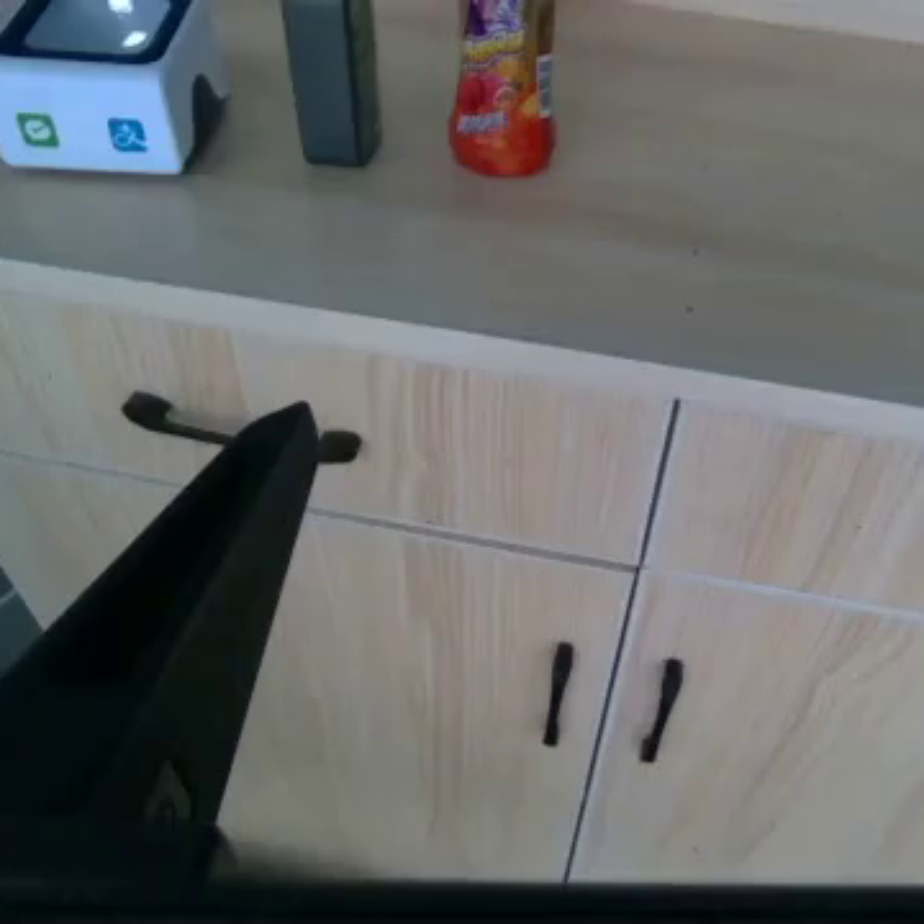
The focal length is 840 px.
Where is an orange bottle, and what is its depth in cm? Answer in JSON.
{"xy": [501, 91], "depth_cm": 45.1}
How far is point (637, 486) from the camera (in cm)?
43.3
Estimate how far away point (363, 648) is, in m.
0.606
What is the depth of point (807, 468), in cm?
41.1
